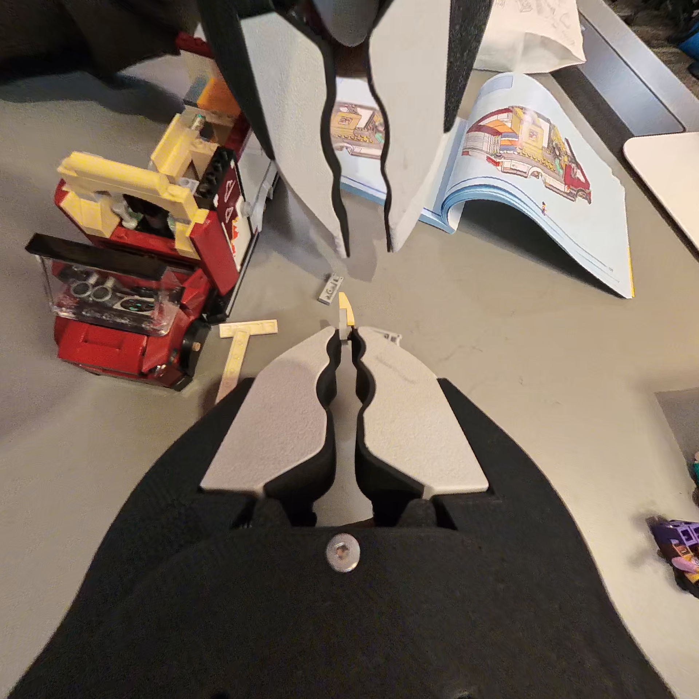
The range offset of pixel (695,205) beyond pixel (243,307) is 9.5 cm.
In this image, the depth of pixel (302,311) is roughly 18.4 cm.
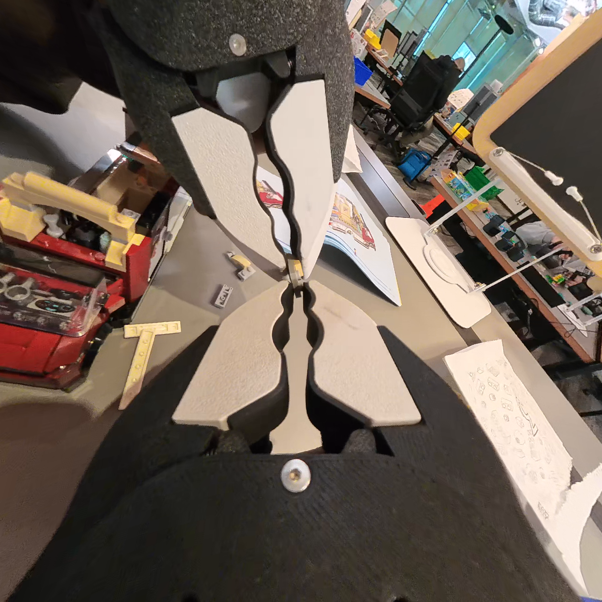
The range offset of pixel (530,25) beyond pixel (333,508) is 472.8 cm.
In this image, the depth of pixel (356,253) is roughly 28.3 cm.
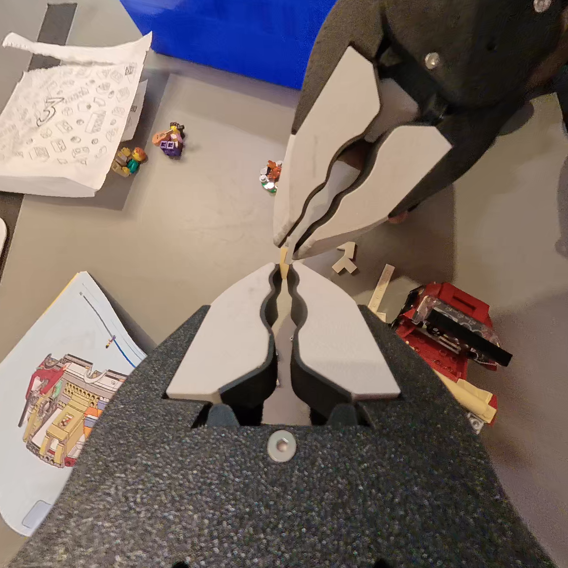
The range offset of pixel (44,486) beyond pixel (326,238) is 3.1 cm.
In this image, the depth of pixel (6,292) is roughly 24.8 cm.
